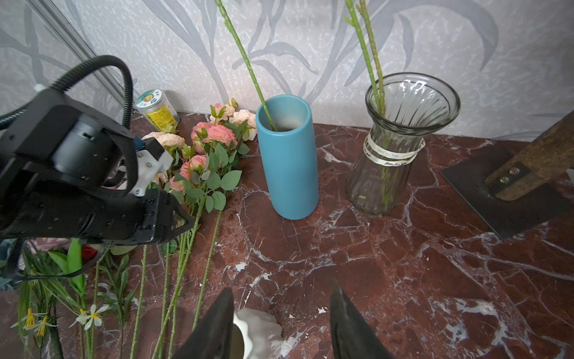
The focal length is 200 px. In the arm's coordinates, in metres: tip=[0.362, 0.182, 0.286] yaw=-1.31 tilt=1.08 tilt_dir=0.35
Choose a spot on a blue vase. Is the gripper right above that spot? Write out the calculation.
Blue vase: at (288, 155)
Going straight down, the gripper lands at: (308, 321)
Gap right in the image ≈ -0.005 m
Gap up in the image ≈ 0.160 m
Image right, in the arm's axes = (cos(yaw), sin(yaw)) = (cos(-1.31), sin(-1.31)) = (0.258, -0.966)
Image up, in the arm's axes = (-sin(yaw), cos(yaw)) = (0.966, 0.258)
Move = gap right × image right + gap up × image up = -0.005 × (0.258, -0.966) + 0.160 × (0.966, 0.258) = (0.153, 0.046) m
New position = tip + move = (0.362, 0.182) + (0.153, 0.046) = (0.515, 0.228) m
Distance to move = √(0.153² + 0.046²) = 0.160 m
Lined up (within 0.02 m)? 0.160 ≥ 0.02, so no
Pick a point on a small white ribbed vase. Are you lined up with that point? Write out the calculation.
Small white ribbed vase: at (257, 326)
Going straight down, the gripper lands at: (308, 321)
Gap right in the image ≈ -0.043 m
Gap up in the image ≈ -0.010 m
Image right, in the arm's axes = (cos(yaw), sin(yaw)) = (cos(-1.31), sin(-1.31)) = (0.258, -0.966)
Image up, in the arm's axes = (-sin(yaw), cos(yaw)) = (0.966, 0.258)
Move = gap right × image right + gap up × image up = -0.043 × (0.258, -0.966) + (-0.010) × (0.966, 0.258) = (-0.021, 0.039) m
New position = tip + move = (0.362, 0.182) + (-0.021, 0.039) = (0.341, 0.221) m
Distance to move = √((-0.021)² + 0.039²) = 0.044 m
Lined up (within 0.02 m)? 0.044 ≥ 0.02, so no
